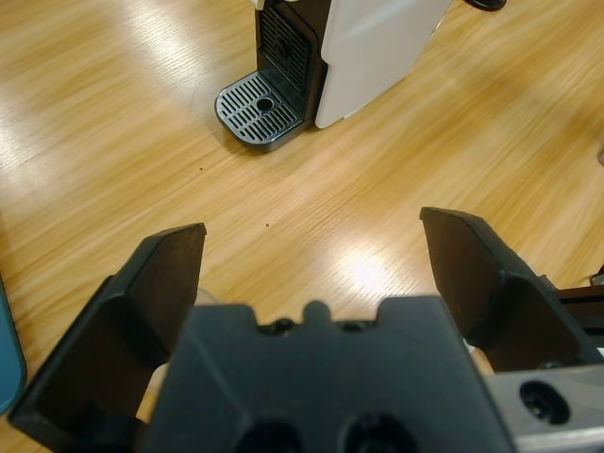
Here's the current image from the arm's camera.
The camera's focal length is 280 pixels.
Q: In the actual world, pixel <63, 61> is how far from pixel <321, 189>, in millimetres? Roughly is fine.
A: 338mm
Q: I need to know which is nearer the camera, pixel <386, 371> or pixel <108, 210>.
A: pixel <386, 371>
Q: How far is pixel <63, 61> from me, looking through this camera, in millimetres? Roughly is fine.
A: 317mm
Q: Compute the norm of the vector from pixel <233, 222> to pixel <108, 210>. Report lengths in millimetres. Roughly is fine.
A: 125mm
Q: Give the depth of pixel <233, 222> relative to the camera. Report lengths in millimetres. Roughly is fine.
A: 304mm
